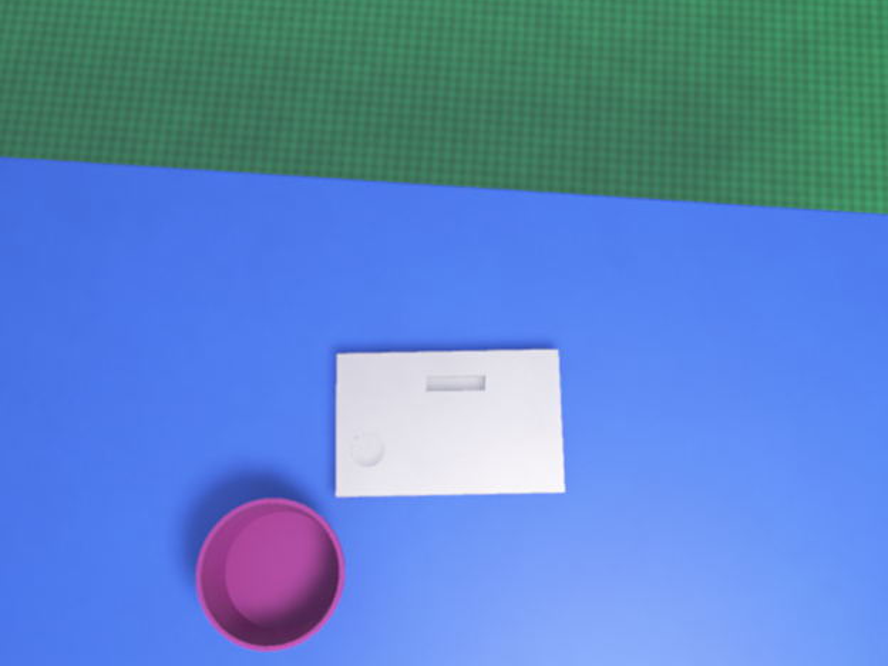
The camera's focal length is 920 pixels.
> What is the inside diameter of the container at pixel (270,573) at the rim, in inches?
4 inches
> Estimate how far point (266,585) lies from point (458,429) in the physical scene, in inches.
7 inches
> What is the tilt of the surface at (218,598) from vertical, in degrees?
8°
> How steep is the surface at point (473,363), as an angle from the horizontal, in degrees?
0°
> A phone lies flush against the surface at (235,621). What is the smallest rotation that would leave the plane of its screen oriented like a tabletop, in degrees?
81°
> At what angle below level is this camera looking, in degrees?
78°
